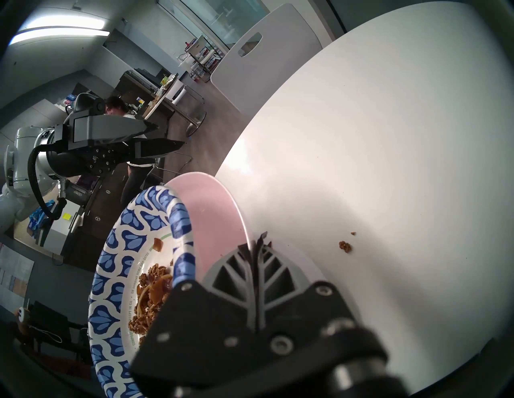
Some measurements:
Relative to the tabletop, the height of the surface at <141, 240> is 124 mm.
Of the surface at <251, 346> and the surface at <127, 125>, the surface at <251, 346> is lower.
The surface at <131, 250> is 127 mm above the tabletop.
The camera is 192 mm above the tabletop.
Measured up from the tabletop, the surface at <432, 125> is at 0 mm.
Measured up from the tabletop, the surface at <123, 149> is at 177 mm.
